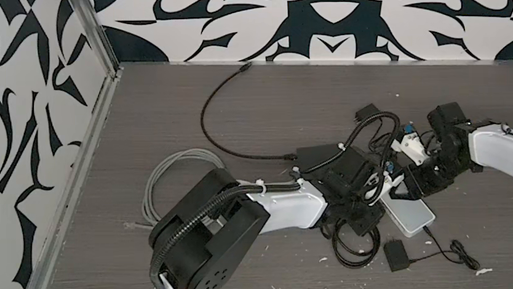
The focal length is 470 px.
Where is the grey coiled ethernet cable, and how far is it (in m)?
(159, 168), 1.016 m
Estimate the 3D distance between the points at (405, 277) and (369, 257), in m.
0.075
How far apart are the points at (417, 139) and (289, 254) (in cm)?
33.7
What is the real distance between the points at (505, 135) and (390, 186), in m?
0.256
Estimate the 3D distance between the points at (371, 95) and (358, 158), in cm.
42.8
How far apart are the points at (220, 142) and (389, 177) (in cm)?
42.9
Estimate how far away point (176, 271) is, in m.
0.517
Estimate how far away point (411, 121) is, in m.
0.936
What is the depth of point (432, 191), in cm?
89.3
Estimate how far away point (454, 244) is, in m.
0.913
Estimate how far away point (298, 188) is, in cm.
66.2
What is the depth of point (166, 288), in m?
0.548
